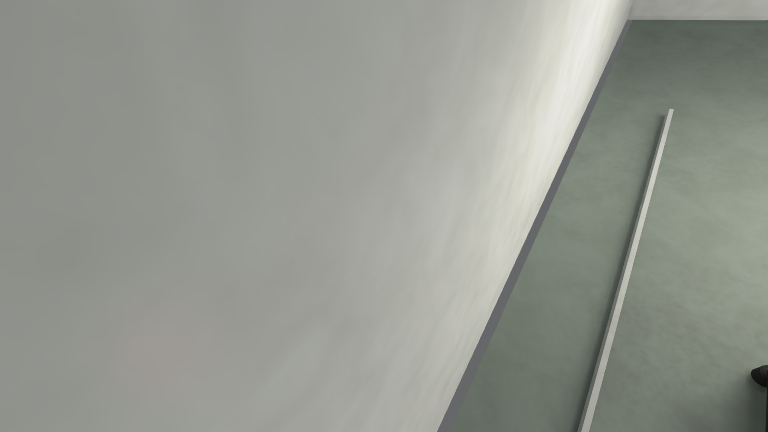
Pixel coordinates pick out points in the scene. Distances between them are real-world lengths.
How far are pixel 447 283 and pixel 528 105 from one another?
90.9 cm

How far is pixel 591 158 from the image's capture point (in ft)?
11.731

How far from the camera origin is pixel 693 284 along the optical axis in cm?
256.6

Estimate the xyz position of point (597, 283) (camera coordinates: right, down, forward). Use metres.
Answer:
(1.849, 0.585, 2.742)

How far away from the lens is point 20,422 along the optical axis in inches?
11.17

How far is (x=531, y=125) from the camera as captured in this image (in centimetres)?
166.8

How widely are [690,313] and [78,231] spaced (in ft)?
11.471

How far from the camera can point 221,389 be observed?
468 millimetres

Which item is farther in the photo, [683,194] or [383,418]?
[683,194]

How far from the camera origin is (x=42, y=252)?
26.0cm

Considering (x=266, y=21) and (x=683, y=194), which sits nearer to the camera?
(x=266, y=21)

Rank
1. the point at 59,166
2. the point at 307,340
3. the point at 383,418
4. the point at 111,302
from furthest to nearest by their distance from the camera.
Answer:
the point at 383,418 > the point at 307,340 > the point at 111,302 > the point at 59,166

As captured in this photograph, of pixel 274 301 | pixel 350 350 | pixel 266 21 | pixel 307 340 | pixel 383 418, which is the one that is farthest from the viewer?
pixel 383 418

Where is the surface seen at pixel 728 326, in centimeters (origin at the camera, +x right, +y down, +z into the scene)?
(255.0, 81.8, 234.3)

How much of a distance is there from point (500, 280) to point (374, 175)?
2.283 meters

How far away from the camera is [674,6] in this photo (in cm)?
469.4

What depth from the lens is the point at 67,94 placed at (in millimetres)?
243

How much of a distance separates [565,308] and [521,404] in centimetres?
86.9

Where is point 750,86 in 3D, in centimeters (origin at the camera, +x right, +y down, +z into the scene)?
(425.6, -150.4, 367.6)

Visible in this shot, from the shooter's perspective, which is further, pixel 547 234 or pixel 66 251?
pixel 547 234

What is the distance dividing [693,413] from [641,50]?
15.461ft

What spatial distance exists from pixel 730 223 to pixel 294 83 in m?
3.972

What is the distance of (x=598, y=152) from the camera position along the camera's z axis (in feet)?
11.825
